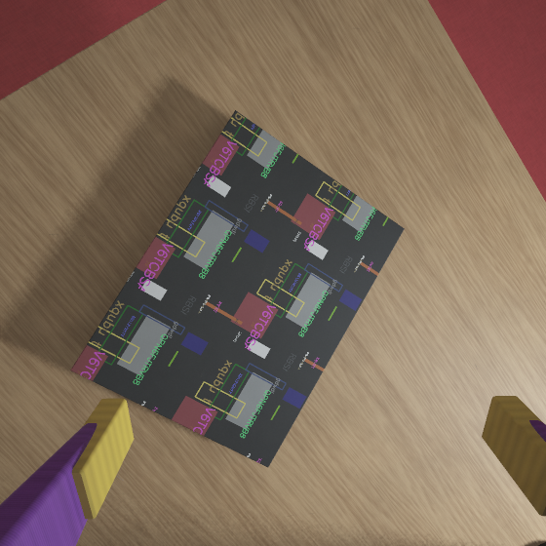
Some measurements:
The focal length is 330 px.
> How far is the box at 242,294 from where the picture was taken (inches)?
Around 10.3 inches.
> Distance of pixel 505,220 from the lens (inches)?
Around 13.2 inches.
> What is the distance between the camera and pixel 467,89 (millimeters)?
Around 324 millimeters.
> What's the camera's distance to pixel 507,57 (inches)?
Around 51.2 inches.
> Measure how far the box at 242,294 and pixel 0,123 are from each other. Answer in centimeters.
Around 22.6 centimeters.
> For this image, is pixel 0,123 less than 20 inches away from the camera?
Yep.
